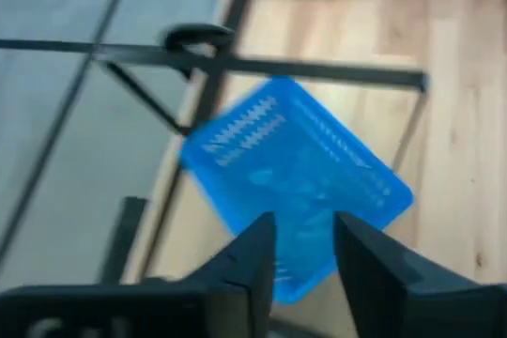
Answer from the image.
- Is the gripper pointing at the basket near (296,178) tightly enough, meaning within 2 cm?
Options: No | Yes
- No
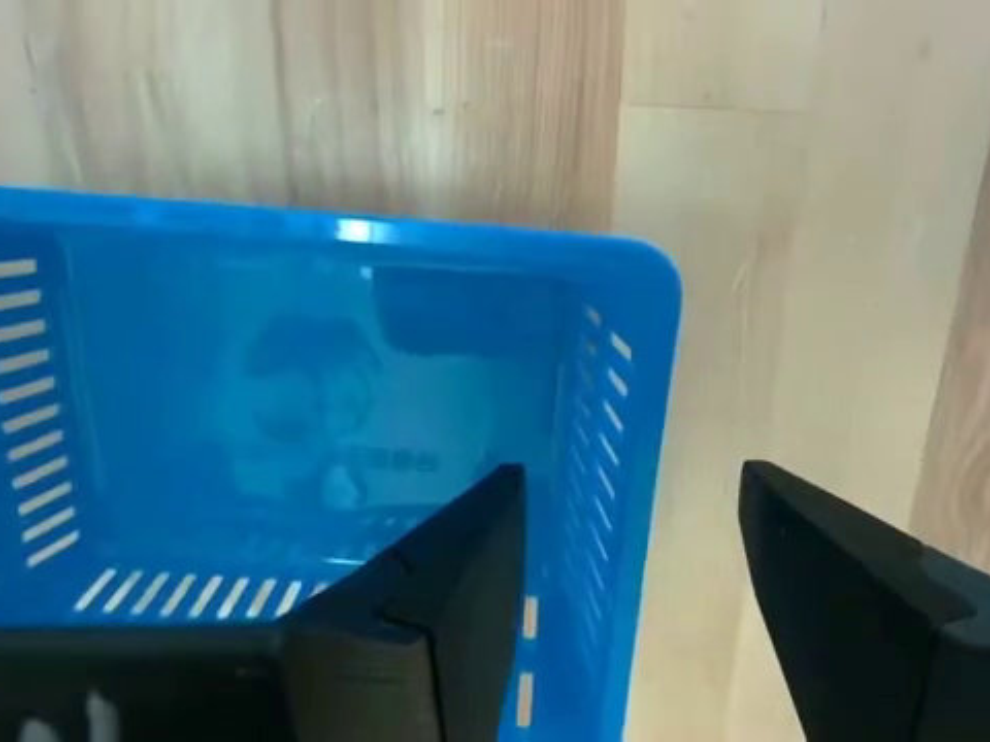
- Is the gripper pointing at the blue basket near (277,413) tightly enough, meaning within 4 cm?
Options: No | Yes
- No
